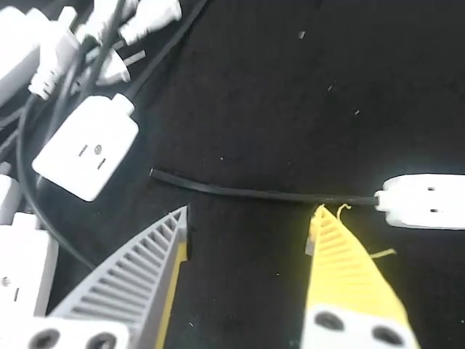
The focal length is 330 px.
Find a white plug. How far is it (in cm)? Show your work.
Pixel: (88, 148)
Opposite edges: (59, 186), (124, 96)
Size in the image = sqrt((124 - 59)^2 + (186 - 96)^2) = 111 px
Physical size ≈ 5.7 cm
Distance from the camera = focal length * physical size / size in the image = 330 * 5.7 / 111 = 16.9 cm
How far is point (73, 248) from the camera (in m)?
0.164
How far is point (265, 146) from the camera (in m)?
0.200
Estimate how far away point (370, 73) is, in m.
0.218
